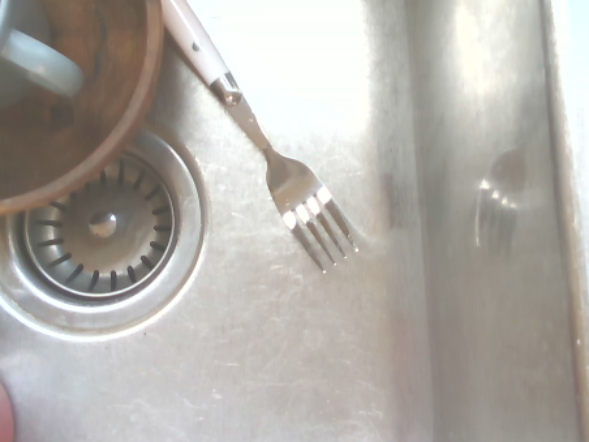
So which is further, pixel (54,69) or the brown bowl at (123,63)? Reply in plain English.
Comparing pixel (54,69) with the brown bowl at (123,63), the object at greater depth is the brown bowl at (123,63).

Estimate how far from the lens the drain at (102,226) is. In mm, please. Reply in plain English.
In this image, the depth of the drain at (102,226) is roughly 416 millimeters.

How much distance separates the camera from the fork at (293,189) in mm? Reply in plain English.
The camera is separated from the fork at (293,189) by 406 millimeters.

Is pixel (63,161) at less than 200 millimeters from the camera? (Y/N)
N

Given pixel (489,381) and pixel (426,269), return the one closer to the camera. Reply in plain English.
Measured from the camera, the closer of pixel (489,381) and pixel (426,269) is pixel (489,381).

